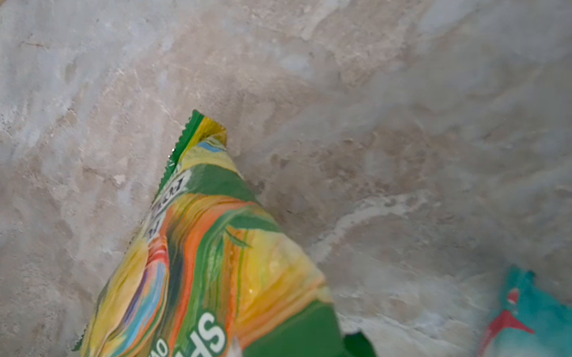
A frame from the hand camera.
(1) For this image, determine the depth of pixel column 375, row 40. Tell me briefly.
Solution: Depth: 17.4 centimeters.
(2) What's the distance from my viewpoint to pixel column 421, row 158? Answer in a sentence.
Solution: I'd say 16.1 centimeters.
(3) Compare pixel column 48, row 18 with pixel column 533, row 146: which one is closer to the camera? Answer in a sentence.
Solution: Pixel column 533, row 146 is in front.
